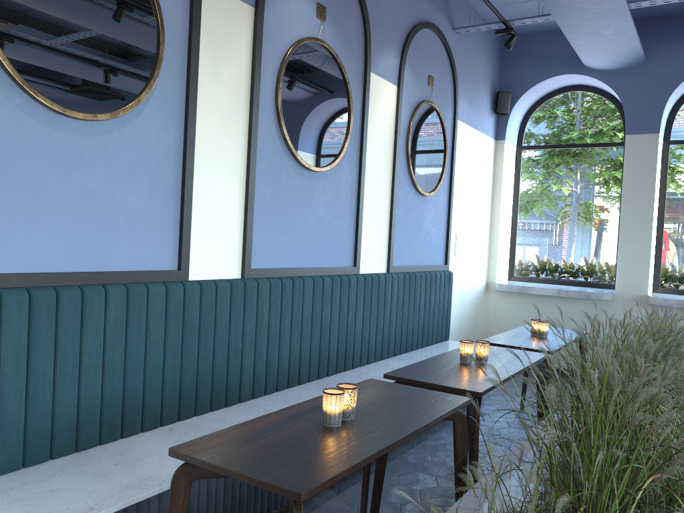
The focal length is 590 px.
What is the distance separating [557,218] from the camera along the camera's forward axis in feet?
23.5

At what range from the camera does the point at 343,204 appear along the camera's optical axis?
4268 millimetres

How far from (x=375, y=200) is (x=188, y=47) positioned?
2.08 meters

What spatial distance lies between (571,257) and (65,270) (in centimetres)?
602

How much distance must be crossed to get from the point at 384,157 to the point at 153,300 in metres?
2.53

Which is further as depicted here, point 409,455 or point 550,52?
point 550,52

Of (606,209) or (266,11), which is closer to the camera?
(266,11)

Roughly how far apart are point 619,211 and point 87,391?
20.1 ft

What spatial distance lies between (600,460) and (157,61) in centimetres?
244

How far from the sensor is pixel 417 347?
5.33 m

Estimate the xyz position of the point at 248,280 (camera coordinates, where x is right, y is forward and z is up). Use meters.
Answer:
(-0.53, 3.36, -0.13)

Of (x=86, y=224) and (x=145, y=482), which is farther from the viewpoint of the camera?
(x=86, y=224)

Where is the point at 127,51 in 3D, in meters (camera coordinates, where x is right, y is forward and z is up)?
(-0.96, 2.64, 0.92)

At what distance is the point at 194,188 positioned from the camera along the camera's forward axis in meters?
3.05

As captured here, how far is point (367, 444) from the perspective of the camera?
1890mm

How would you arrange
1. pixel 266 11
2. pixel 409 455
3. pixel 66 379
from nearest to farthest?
pixel 66 379 → pixel 266 11 → pixel 409 455

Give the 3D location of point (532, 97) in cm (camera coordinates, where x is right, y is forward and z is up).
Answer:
(229, 711, 190)

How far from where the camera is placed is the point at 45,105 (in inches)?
91.7

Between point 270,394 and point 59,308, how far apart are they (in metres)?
1.52

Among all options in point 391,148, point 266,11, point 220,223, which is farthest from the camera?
point 391,148

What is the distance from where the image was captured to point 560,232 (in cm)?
713

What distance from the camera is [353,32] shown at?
13.9 ft

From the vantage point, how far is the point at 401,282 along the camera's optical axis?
4958 millimetres
